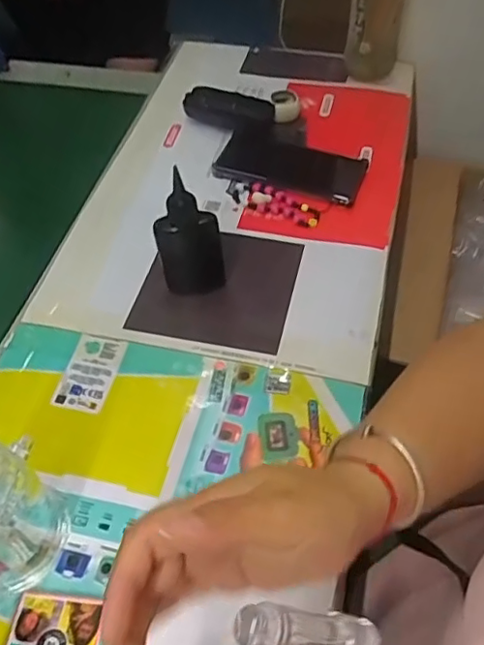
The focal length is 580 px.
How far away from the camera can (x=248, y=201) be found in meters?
0.637

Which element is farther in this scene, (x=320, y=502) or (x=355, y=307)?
(x=355, y=307)

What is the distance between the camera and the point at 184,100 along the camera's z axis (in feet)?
2.366

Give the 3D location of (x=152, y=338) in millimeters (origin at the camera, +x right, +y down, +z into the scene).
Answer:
(-82, 15, 542)

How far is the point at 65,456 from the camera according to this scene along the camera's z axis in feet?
1.563

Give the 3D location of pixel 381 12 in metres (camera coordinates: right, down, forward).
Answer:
(0.173, -0.384, 0.711)

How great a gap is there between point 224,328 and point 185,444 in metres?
0.120

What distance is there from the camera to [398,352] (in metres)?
0.779

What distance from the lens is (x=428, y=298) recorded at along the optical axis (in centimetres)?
78.6

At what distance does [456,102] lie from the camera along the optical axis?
73.4 cm

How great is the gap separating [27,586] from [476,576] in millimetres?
305

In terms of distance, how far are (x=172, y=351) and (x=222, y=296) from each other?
8.1cm

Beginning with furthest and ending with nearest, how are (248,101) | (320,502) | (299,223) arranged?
(248,101)
(299,223)
(320,502)

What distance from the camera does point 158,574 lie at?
27.3cm

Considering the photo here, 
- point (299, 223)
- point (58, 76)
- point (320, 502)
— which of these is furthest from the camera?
point (58, 76)

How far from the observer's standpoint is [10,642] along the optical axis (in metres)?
0.403

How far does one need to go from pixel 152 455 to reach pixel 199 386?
0.237 ft

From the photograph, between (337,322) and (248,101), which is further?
(248,101)

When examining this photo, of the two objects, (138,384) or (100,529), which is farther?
(138,384)

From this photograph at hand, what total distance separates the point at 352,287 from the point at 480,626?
0.334 meters

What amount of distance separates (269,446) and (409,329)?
37.9 centimetres

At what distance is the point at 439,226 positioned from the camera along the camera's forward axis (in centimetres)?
77.4

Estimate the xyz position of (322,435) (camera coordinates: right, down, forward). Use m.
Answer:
(0.067, 0.093, 0.478)
